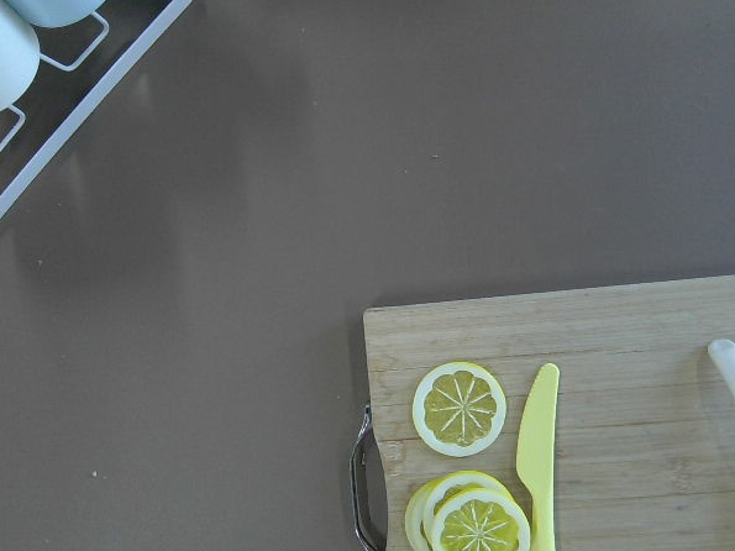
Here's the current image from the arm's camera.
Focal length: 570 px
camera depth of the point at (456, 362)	36.0 cm.
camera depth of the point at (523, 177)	37.8 cm.
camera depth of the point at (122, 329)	40.0 cm.
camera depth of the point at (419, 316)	36.6 cm.
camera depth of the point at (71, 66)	40.8 cm.
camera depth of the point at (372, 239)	38.6 cm.
